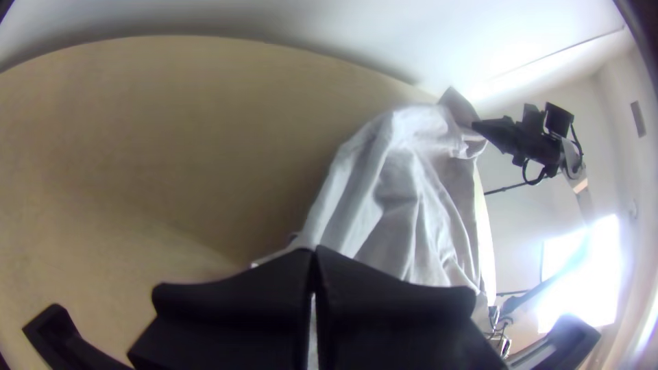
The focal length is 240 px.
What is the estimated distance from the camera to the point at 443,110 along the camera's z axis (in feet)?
1.15

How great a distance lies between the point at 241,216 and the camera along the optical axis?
189 millimetres

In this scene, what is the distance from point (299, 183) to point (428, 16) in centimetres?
47.3

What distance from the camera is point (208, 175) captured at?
17.9cm

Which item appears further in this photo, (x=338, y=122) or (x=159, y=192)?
(x=338, y=122)

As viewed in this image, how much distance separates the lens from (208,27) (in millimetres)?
288

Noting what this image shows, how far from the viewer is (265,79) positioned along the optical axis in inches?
9.22

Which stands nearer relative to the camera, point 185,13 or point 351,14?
point 185,13

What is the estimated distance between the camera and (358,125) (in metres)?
0.31

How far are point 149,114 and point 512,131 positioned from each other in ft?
1.74

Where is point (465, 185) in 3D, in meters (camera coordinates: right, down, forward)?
(0.333, -0.009, 0.440)

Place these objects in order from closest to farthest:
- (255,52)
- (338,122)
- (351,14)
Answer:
(255,52)
(338,122)
(351,14)

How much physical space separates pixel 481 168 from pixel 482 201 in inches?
32.03

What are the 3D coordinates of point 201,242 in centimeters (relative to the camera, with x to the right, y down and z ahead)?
(-8.5, 4.1, 16.4)

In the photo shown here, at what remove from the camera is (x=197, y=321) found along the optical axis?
41mm

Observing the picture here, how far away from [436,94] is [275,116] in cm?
90.4

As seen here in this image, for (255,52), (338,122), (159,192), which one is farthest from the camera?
(338,122)

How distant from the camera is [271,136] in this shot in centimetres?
22.3

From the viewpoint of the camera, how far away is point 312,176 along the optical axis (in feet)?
0.80

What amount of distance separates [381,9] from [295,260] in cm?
47.4

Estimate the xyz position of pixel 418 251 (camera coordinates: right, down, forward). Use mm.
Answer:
(155, 91, 314)

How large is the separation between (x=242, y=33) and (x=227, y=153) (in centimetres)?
28.3
